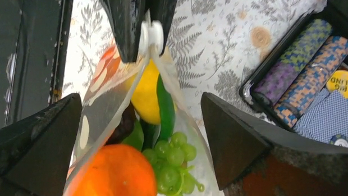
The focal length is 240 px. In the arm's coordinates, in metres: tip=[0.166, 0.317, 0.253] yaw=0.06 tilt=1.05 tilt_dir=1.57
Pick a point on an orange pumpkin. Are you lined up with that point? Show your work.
Orange pumpkin: at (112, 177)
Spot straight below the gripper: (127, 106)
Error right in the image ≈ -0.018 m
Error up in the image ≈ -0.059 m
Image right, in the arm's axes = (cos(yaw), sin(yaw)) = (cos(0.06), sin(0.06)) = (0.998, 0.060)
Image up, in the arm's axes = (-sin(yaw), cos(yaw)) = (-0.060, 0.998)
Move = error right × image right + error up × image up = -0.018 × (0.998, 0.060) + (-0.059) × (-0.060, 0.998) = (-0.014, -0.060) m
Goal = tip + move = (0.166, 0.317) + (-0.014, -0.060) = (0.152, 0.257) m
Length of the move = √((-0.014)² + (-0.060)²) = 0.062 m
Lined up (within 0.02 m)? 0.062 ≥ 0.02, so no
